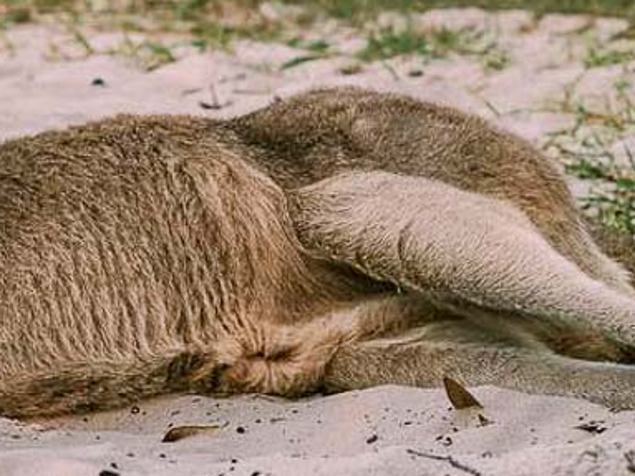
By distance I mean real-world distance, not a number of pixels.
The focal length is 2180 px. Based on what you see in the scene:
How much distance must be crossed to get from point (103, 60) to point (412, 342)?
10.3 feet

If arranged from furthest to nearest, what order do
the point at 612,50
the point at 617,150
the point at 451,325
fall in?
the point at 612,50 > the point at 617,150 > the point at 451,325

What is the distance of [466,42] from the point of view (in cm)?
730

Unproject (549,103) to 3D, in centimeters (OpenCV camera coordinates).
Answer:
(68, -40, 640)

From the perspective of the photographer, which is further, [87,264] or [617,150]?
[617,150]

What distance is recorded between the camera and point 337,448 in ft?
12.0

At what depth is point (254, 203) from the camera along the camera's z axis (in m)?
4.18

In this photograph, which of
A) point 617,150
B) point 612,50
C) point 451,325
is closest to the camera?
point 451,325

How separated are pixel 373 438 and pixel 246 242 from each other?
0.64 meters

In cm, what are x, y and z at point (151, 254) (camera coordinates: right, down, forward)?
(-32, 3, 417)

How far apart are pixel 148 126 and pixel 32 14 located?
356 cm

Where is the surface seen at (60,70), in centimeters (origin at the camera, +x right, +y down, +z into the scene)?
(-81, -53, 684)

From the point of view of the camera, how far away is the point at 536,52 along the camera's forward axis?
717 centimetres

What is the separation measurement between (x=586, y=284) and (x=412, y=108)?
0.75 meters

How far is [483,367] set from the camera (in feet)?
12.9

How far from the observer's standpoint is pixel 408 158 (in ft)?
14.1

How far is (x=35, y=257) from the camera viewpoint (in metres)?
4.15

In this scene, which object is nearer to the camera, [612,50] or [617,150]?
[617,150]

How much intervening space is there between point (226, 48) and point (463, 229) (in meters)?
3.28

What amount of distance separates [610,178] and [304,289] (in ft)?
5.07

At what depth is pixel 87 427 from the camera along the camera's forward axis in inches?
157

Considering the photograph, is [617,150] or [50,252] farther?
[617,150]

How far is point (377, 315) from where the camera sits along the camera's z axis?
4.11 metres
